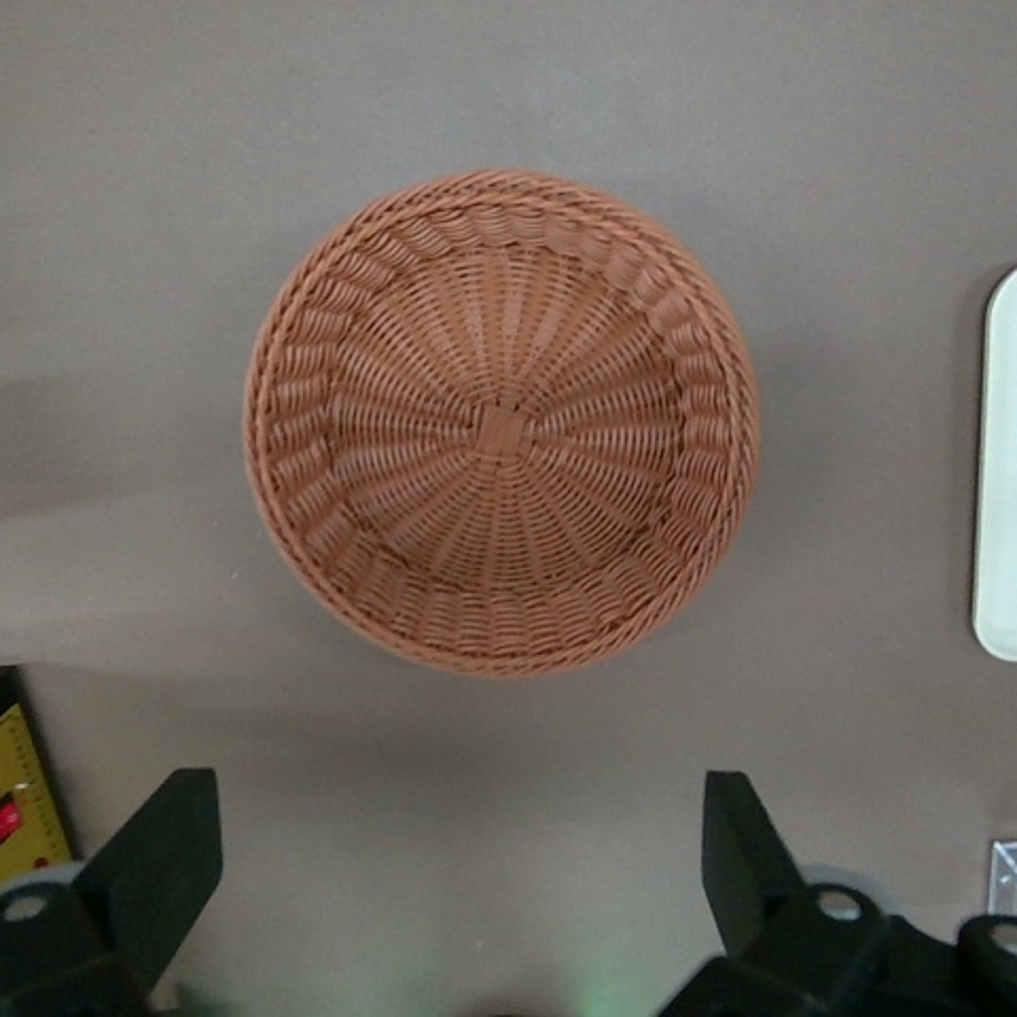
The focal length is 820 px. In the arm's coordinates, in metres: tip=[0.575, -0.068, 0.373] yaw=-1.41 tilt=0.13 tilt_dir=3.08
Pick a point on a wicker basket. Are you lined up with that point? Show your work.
Wicker basket: at (501, 424)
Spot straight below the gripper: (521, 435)
Offset right in the image ≈ -0.012 m
Offset up in the image ≈ 0.007 m
Image right, in the arm's axes = (cos(yaw), sin(yaw)) = (cos(-1.41), sin(-1.41)) = (0.160, -0.987)
Image up, in the arm's axes = (-sin(yaw), cos(yaw)) = (0.987, 0.160)
Move = offset right · image right + offset up · image up = -0.012 · (0.160, -0.987) + 0.007 · (0.987, 0.160) = (0.005, 0.013) m
Target = tip + move = (0.575, -0.068) + (0.005, 0.013) = (0.580, -0.055) m
Distance to move = √(0.005² + 0.013²) = 0.014 m
Lined up (within 0.02 m)? 0.014 < 0.02, so yes
